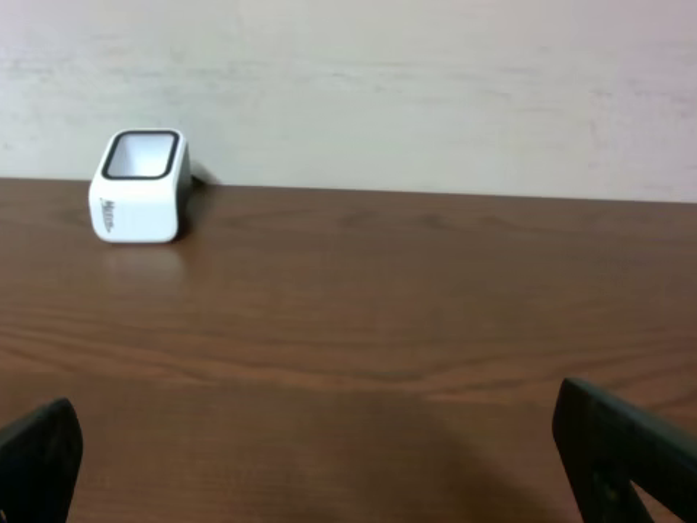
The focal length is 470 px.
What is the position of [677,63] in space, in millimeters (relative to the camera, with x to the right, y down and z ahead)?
(346, -210, 528)

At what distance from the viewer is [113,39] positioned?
511 millimetres

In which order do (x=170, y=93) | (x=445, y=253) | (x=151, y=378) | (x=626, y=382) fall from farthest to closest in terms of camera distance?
(x=170, y=93) > (x=445, y=253) > (x=626, y=382) > (x=151, y=378)

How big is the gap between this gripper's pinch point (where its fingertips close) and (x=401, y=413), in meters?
0.222

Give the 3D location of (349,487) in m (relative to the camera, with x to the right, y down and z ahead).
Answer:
(0.000, 0.123, 0.258)

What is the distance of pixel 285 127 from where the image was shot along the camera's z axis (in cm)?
56.3

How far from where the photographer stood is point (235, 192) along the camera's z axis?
582 millimetres

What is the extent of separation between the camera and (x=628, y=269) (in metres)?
0.469

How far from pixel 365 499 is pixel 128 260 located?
12.51 inches

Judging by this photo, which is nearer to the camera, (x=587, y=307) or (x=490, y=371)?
(x=490, y=371)

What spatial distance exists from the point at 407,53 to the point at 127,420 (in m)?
0.453

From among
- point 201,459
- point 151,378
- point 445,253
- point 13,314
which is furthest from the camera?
point 445,253

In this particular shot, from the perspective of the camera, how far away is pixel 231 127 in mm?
563

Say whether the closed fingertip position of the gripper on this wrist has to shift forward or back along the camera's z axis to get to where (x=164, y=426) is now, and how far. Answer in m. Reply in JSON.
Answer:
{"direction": "forward", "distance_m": 0.188}

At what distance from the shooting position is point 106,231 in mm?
453

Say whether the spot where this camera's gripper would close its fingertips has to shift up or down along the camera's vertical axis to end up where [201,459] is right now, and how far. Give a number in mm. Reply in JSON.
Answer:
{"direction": "down", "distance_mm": 80}

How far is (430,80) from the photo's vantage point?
0.536 metres

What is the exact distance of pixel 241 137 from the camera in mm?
569

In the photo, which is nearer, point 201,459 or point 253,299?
point 201,459

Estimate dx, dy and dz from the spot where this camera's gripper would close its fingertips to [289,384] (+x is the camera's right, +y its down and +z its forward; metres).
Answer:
(-0.032, 0.049, 0.225)

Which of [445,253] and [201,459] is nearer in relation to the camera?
[201,459]

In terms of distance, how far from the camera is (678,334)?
0.385 m

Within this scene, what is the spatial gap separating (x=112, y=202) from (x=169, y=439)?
0.262 meters

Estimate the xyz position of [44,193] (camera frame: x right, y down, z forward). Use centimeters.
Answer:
(-38.4, -8.5, 55.9)

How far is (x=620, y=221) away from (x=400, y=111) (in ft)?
0.911

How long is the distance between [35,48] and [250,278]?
1.292ft

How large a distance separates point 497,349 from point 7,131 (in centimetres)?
63.0
